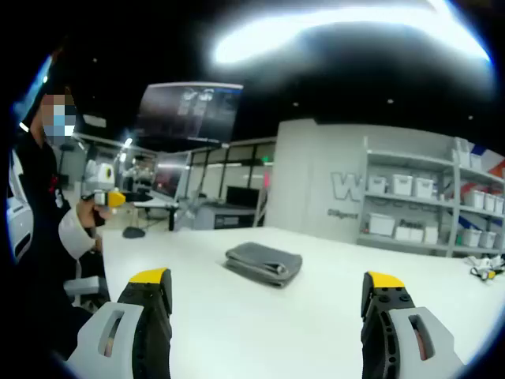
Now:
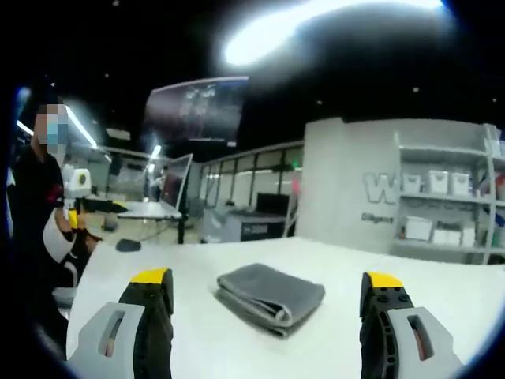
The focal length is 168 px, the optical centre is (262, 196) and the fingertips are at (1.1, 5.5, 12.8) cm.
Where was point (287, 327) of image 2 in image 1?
[283, 280]
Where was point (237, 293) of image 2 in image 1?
[244, 260]
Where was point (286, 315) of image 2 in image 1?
[284, 269]
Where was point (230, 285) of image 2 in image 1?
[238, 256]
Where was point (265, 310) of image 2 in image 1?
[267, 269]
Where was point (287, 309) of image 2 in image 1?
[283, 265]
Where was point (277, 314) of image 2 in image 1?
[278, 268]
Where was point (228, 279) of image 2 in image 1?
[235, 252]
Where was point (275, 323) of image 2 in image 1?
[275, 277]
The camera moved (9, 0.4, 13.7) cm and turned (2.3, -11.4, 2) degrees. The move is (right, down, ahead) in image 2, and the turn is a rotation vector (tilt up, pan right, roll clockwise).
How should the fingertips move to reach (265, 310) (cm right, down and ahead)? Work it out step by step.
Match in image 1: (267, 269)
Lens distortion: large, but it mostly cancels out here
Corrected for the turn = (267, 269) rotated by (-2.3, 11.4, -2) degrees = (304, 279)
Shift in x = 304 - 265 = 39 px
Pixels from centre = 304 - 262 = 42 px
Depth = (focal length * move right - pixels from centre * move ahead) / shift = (168 * 9 - 42 * 13.7) / 39 = (1512 - 575.4) / 39 = 936.6 / 39 = 24.0 cm
Right of the camera: about 0.4 cm
Down from the camera: about 19.6 cm
Offset = (right, down, depth) - fingertips = (0.4, 19.6, 24.0) - (1.1, 5.5, 12.8) = (-0.7, 14.1, 11.2) cm
Would the fingertips close on that exact spot? no
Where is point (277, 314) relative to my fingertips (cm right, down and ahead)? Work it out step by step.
Match in image 1: (278, 268)
Lens distortion: large, but it mostly cancels out here
Corrected for the turn = (278, 268) rotated by (-2.3, 11.4, -2) degrees = (316, 278)
Shift in x = 316 - 277 = 39 px
Pixels from centre = 316 - 262 = 54 px
Depth = (focal length * move right - pixels from centre * move ahead) / shift = (168 * 9 - 54 * 13.7) / 39 = (1512 - 739.8) / 39 = 772.2 / 39 = 19.8 cm
Right of the camera: about 2.1 cm
Down from the camera: about 17.1 cm
Offset = (right, down, depth) - fingertips = (2.1, 17.1, 19.8) - (1.1, 5.5, 12.8) = (1.0, 11.6, 7.0) cm
Would the fingertips close on that exact spot? no
